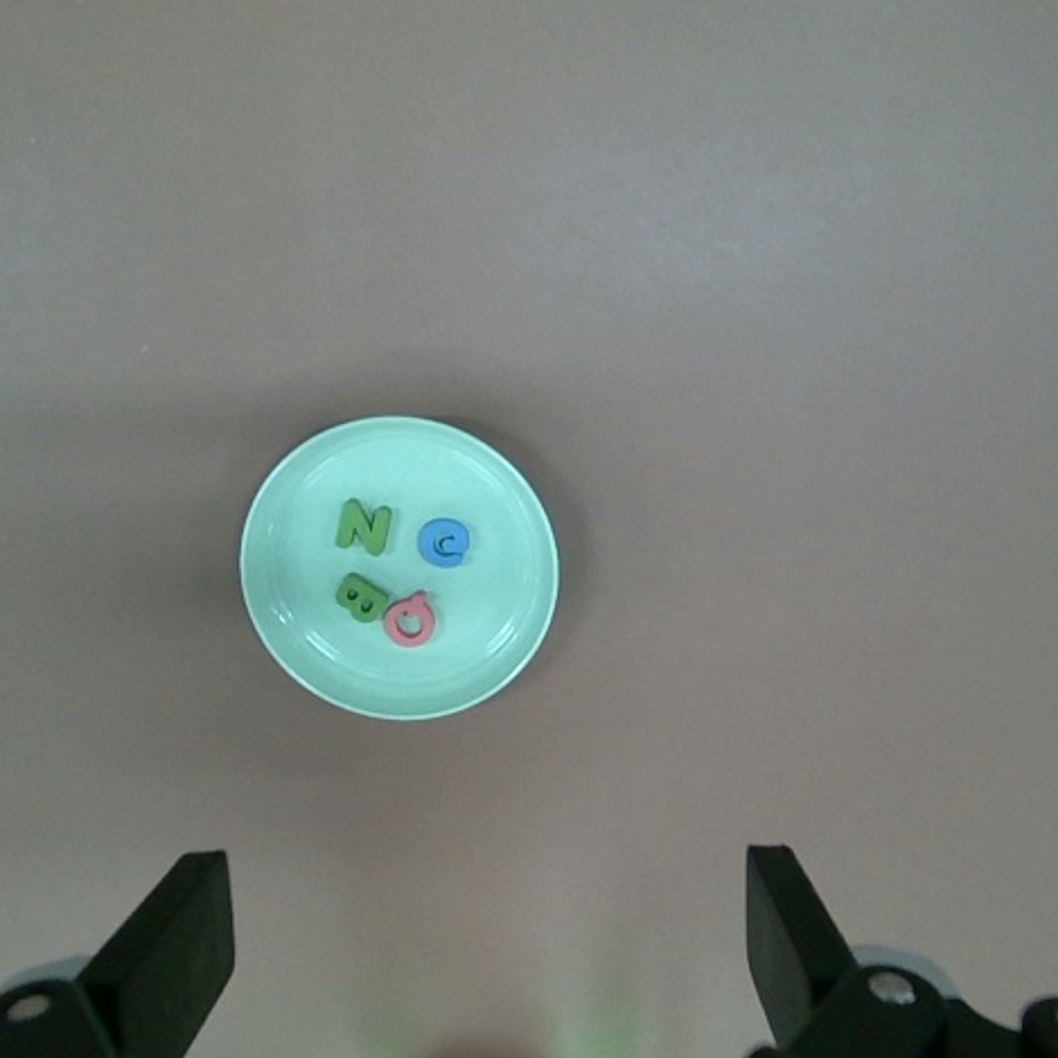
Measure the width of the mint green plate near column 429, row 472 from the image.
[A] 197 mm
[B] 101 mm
A
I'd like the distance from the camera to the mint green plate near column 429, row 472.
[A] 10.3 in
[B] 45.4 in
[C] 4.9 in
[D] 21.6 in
D
